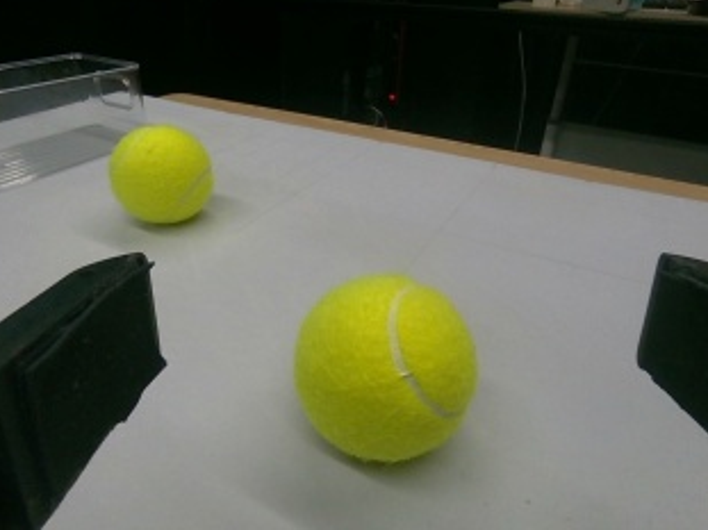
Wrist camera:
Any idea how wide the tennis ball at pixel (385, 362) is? 6.2 cm
